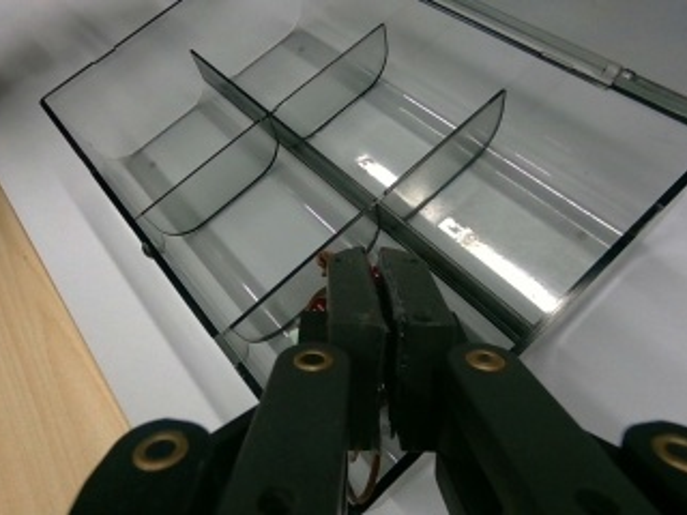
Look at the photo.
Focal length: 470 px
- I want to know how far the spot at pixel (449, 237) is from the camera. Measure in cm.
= 16.4
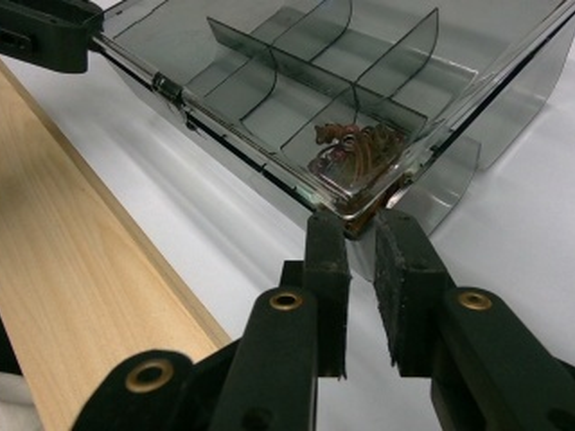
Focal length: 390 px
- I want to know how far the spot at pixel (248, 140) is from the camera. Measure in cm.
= 12.6
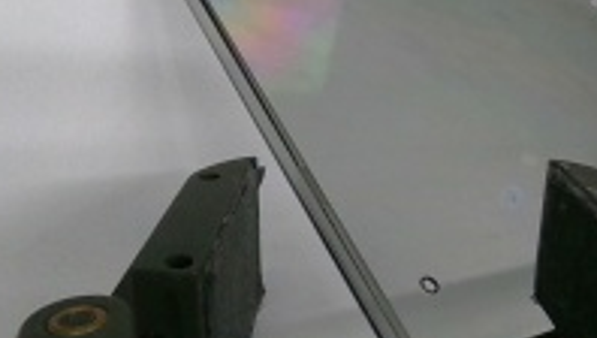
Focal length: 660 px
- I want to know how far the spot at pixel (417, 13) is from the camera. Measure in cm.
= 18.1
